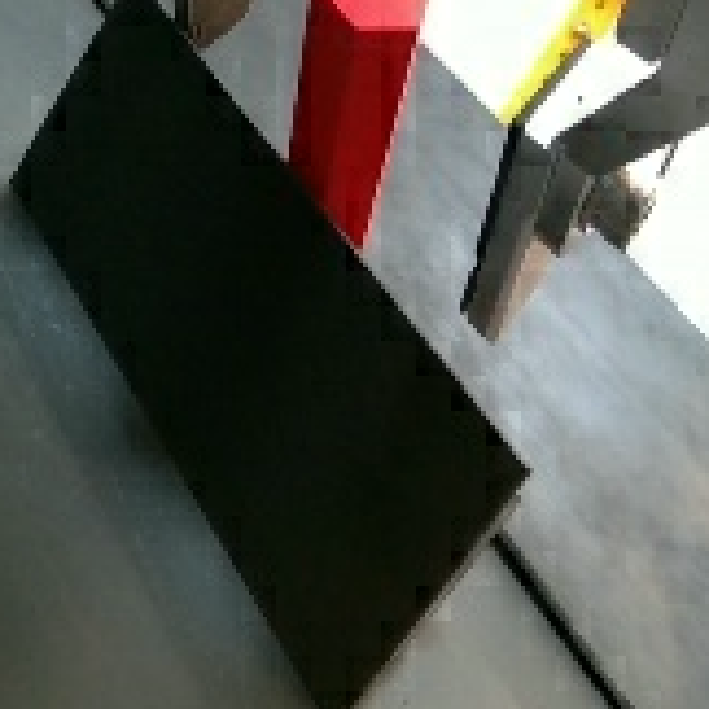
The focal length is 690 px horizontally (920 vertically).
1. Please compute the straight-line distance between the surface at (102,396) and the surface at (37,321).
17 mm
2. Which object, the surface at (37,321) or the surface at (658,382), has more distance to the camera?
the surface at (658,382)
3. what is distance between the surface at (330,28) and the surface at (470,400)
54 mm
